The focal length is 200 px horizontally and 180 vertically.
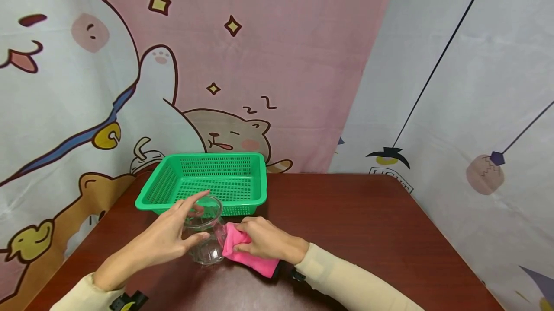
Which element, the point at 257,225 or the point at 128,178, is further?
the point at 128,178

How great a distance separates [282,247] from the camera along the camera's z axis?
0.409 meters

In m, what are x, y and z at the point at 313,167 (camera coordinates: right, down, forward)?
(0.168, 0.046, 0.803)

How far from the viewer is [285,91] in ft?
1.945

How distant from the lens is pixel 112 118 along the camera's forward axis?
0.585 metres

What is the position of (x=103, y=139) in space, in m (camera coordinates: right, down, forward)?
(-0.452, -0.052, 0.549)

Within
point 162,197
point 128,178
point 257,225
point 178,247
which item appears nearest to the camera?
point 178,247

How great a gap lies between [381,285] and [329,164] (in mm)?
477

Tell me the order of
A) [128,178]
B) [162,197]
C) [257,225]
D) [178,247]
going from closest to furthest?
1. [178,247]
2. [257,225]
3. [162,197]
4. [128,178]

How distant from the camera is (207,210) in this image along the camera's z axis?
48.9cm

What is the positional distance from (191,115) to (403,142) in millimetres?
741

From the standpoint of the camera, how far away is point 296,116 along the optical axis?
2.116ft

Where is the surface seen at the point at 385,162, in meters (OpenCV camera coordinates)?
(0.444, 0.024, 0.792)

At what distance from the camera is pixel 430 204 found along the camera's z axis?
649 millimetres

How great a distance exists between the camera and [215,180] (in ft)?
2.478

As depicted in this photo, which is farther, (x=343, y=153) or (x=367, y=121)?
(x=343, y=153)

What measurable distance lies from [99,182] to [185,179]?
0.243m

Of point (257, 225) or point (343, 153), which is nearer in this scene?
point (257, 225)

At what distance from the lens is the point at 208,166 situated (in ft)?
2.462

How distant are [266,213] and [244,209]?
98mm

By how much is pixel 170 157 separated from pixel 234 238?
1.344ft

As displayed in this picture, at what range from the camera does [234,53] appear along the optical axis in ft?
1.746

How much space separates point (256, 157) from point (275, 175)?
12.7 cm
